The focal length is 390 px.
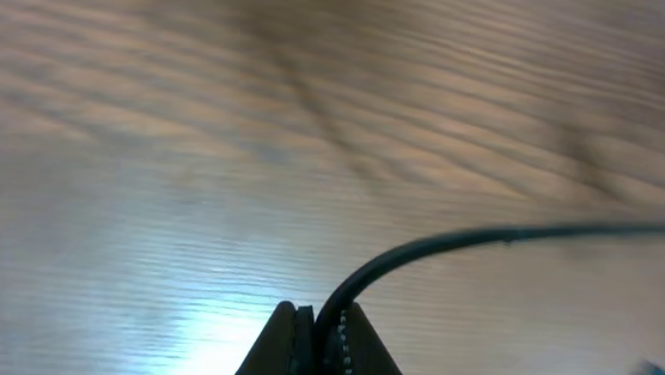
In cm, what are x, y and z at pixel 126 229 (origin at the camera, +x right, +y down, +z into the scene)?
(-11.6, 2.4, 21.4)

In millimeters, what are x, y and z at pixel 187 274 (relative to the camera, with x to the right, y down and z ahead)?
(-85, 51, 224)

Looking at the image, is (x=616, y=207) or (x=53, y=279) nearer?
(x=53, y=279)

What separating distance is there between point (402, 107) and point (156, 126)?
0.483 ft

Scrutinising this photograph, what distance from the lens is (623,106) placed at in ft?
0.94

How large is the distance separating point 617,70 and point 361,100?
195 millimetres

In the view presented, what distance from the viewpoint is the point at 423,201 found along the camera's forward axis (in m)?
0.26

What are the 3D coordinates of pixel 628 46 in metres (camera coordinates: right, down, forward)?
(0.213, -0.102, 0.284)

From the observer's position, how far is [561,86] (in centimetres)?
27.3

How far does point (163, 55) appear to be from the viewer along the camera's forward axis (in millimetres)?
211

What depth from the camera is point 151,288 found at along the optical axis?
0.722ft

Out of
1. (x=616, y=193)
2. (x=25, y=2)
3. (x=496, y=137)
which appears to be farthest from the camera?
(x=616, y=193)

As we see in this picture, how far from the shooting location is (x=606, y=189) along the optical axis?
29.1 cm

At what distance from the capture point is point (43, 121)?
199 millimetres

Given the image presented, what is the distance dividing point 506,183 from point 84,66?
26.9 cm

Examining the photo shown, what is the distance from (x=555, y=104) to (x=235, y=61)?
0.22 meters

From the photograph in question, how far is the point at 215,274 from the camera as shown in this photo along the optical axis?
0.23m

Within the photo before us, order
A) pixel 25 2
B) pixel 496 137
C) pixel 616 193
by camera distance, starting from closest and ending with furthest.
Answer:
pixel 25 2 < pixel 496 137 < pixel 616 193

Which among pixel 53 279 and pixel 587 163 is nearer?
pixel 53 279

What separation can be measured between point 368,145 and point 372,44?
0.201 ft

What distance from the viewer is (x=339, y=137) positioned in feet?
0.78

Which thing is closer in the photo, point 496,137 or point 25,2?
point 25,2

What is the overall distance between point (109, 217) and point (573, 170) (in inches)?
12.07
